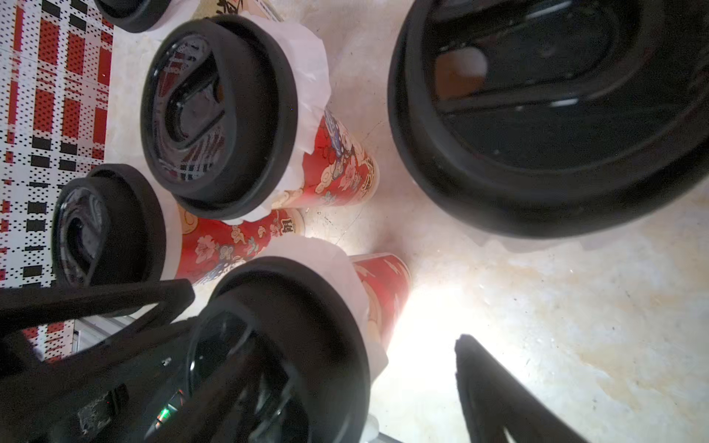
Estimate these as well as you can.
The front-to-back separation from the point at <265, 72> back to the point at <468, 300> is 0.13 metres.
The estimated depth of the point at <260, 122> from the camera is 0.10 metres.
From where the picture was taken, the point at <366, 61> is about 0.28 metres away.
